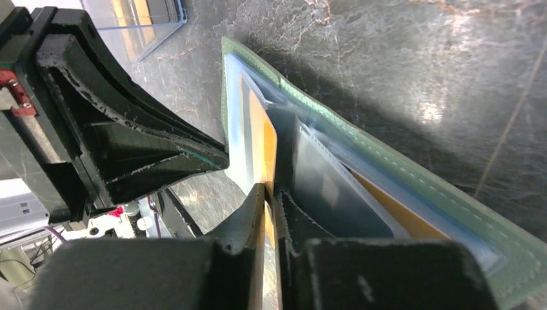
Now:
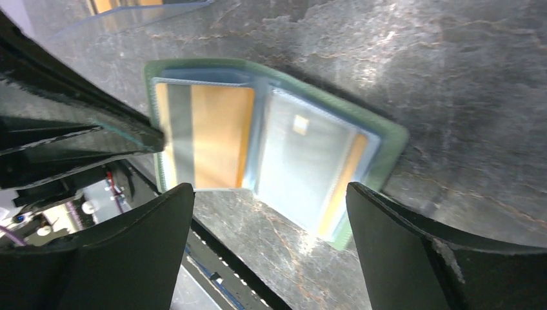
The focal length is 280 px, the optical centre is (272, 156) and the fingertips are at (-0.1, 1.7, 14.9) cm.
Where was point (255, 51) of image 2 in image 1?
[212, 59]
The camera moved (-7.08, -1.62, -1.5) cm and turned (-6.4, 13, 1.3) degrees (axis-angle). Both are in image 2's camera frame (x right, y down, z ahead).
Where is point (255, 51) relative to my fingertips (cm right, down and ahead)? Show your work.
Same point in image 1: (212, 59)
Lens distortion: small
Without the rotation = (212, 59) rotated by (6.4, -13, -1.3) degrees = (133, 15)
Disparity in x = 133 − 255 = -122 px
Pixels from centre = 133 − 272 = -139 px
Depth = (focal length × move right − pixels from centre × move ahead) / disparity = (280 × (-7.08) − (-139) × (-1.5)) / (-122) = (-1982.4 − 208.5) / (-122) = -2190.9 / (-122) = 18.0 cm
Right of the camera = (x − centre x) × depth / focal length = (255 − 272) × 18.0 / 280 = -1.1 cm
Down from the camera = (y − centre y) × depth / focal length = (51 − 156) × 18.0 / 280 = -6.8 cm
From the fingertips = (right, down, depth) − fingertips = (-1.1, -6.8, 18.0) − (-0.1, 1.7, 14.9) = (-1.0, -8.5, 3.1) cm
If I closed now, would that point be between the fingertips? no
